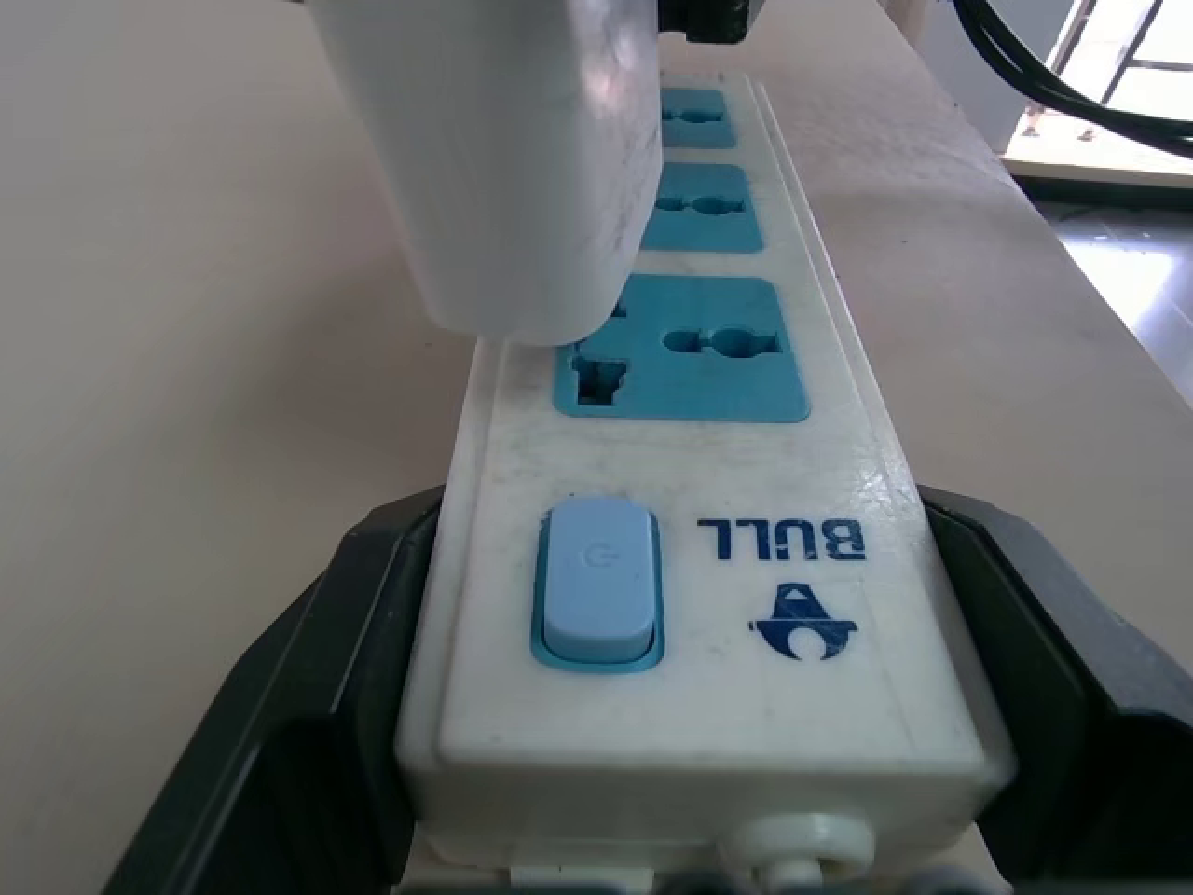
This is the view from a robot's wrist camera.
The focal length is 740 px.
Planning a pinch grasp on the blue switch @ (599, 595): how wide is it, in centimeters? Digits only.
1.2
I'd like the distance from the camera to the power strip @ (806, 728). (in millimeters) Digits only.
65
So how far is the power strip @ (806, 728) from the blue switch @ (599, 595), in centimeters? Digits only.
2.2
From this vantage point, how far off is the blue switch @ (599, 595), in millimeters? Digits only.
70
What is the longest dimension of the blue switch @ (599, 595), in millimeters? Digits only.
19
